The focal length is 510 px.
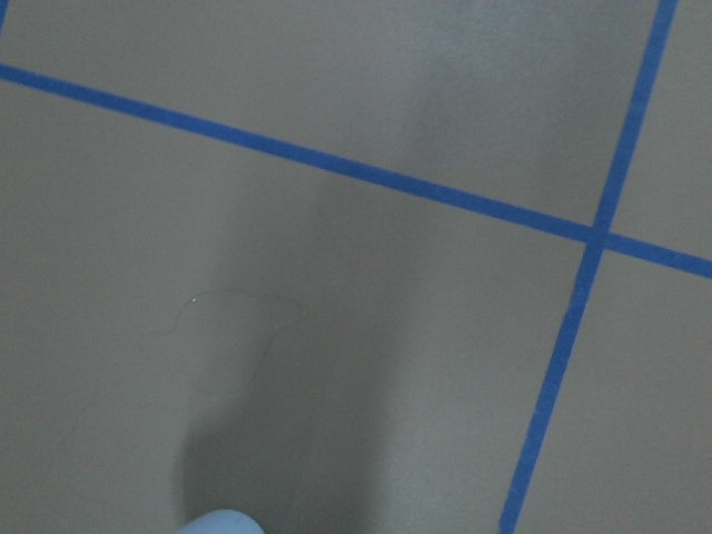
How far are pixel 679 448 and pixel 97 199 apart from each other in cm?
38.5

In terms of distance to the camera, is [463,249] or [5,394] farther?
[5,394]

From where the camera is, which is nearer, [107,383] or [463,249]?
[463,249]

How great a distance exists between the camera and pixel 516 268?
11.99 inches

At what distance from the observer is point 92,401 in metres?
0.331

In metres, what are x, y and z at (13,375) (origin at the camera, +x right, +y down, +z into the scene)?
(-0.225, 0.073, 0.336)

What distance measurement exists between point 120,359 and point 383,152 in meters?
0.212

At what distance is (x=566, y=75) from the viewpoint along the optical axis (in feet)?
0.983

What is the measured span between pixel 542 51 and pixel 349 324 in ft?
0.648

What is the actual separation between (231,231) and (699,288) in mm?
278

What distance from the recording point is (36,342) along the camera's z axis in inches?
13.14

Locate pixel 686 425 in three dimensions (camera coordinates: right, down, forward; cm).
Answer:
(19.2, 9.3, 29.7)

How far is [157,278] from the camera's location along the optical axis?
32.5cm

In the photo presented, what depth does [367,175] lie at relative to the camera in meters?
0.311

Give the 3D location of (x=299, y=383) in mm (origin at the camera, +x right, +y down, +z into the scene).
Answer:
(-35, 73, 318)

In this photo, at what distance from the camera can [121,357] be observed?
12.93 inches

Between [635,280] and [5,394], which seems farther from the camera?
[5,394]

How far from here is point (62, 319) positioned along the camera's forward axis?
33.2 cm

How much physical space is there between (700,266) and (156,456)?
1.147 feet

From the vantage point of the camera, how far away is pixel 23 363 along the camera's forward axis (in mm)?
335

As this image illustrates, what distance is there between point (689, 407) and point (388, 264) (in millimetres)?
193
